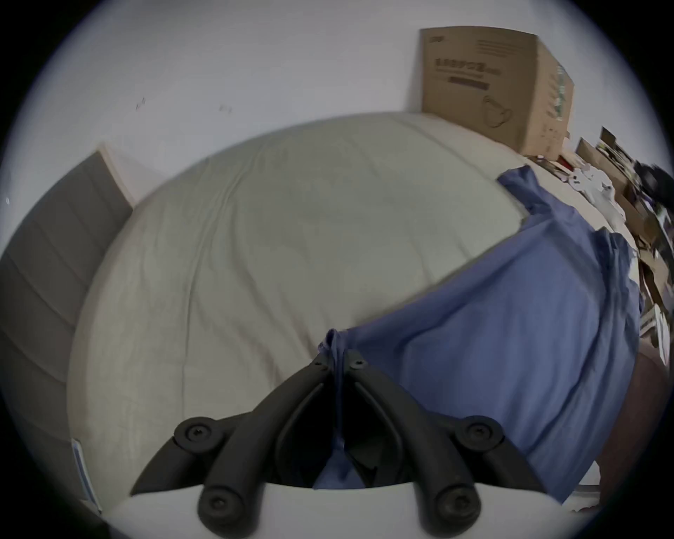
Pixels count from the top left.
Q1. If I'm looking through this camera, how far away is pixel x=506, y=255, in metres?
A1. about 0.17 metres

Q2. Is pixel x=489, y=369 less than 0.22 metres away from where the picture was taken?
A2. yes

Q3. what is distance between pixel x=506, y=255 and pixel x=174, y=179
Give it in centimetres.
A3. about 98 centimetres

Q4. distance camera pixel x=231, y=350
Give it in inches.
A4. about 6 inches

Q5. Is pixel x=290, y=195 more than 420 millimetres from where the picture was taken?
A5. no

